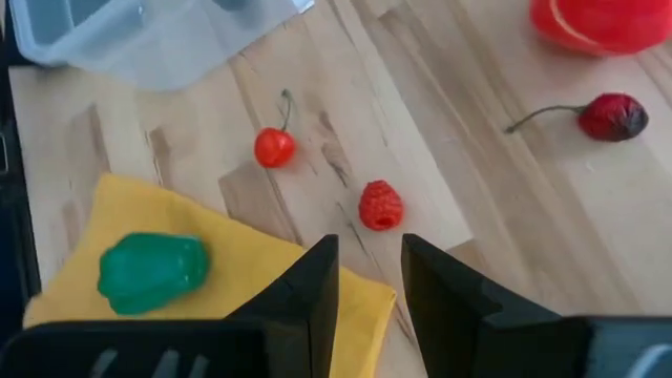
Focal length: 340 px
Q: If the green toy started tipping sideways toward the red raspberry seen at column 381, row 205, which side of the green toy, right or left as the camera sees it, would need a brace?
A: right
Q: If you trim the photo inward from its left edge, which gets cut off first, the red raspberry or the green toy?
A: the green toy
